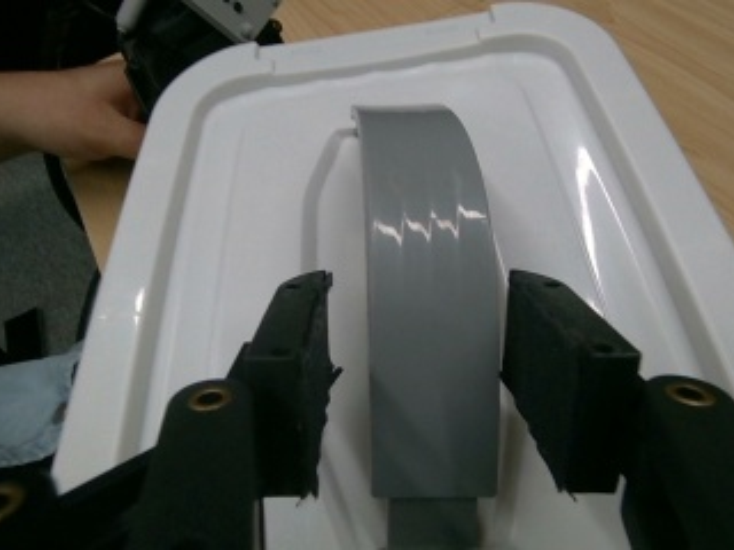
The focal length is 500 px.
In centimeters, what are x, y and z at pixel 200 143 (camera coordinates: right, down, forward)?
(-7.7, -6.2, 23.3)

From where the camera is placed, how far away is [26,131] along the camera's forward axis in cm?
30.0

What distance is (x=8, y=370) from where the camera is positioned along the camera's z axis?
35.2cm

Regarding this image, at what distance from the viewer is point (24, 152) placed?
323mm

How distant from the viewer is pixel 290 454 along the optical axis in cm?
7.4

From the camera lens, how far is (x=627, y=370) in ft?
0.226

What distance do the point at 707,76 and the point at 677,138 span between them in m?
0.067

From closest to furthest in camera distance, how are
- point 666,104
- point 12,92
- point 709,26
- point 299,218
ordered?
point 299,218 < point 12,92 < point 666,104 < point 709,26

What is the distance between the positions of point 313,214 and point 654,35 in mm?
319

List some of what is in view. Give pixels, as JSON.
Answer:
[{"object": "lid", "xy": [209, 230]}, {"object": "handle", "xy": [425, 207]}]

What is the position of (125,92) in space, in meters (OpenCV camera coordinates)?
(-0.145, -0.109, 0.300)

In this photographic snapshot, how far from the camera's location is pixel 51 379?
34.2 cm

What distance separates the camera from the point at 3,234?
1.211 meters

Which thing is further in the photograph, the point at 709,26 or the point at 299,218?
the point at 709,26

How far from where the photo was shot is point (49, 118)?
0.965 ft

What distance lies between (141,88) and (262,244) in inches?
5.36

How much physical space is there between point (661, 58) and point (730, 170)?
110mm
